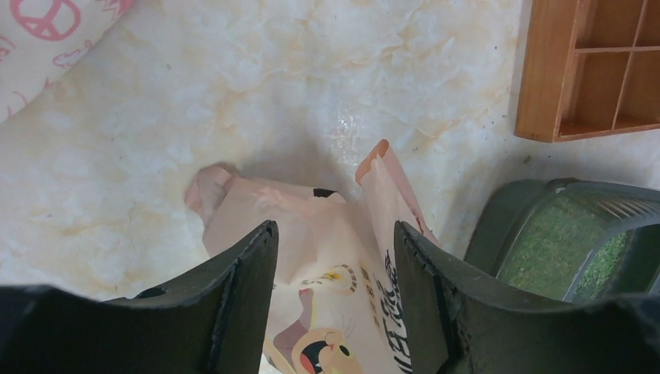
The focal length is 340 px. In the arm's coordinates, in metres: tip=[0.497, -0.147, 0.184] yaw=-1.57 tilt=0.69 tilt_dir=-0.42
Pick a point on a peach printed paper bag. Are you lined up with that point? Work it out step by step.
Peach printed paper bag: pixel (335, 329)
Going straight down, the gripper lands at: (277, 165)
Offset right in the picture ~ 0.020 m
Offset up in the picture ~ -0.098 m
Picture right, in the arm's axes = (cos(yaw), sin(yaw)) = (cos(-1.57), sin(-1.57)) = (0.001, -1.000)
Picture up, in the arm's axes = (-sin(yaw), cos(yaw)) = (1.000, 0.001)
Move = offset right * picture right + offset up * picture up = 0.020 * (0.001, -1.000) + (-0.098) * (1.000, 0.001) = (-0.098, -0.020) m
Goal = tip + move = (0.497, -0.147) + (-0.098, -0.020) = (0.399, -0.167) m
Length of the move = sqrt((-0.098)**2 + (-0.020)**2) = 0.100 m
Lined up (within 0.02 m)? 0.100 >= 0.02, so no
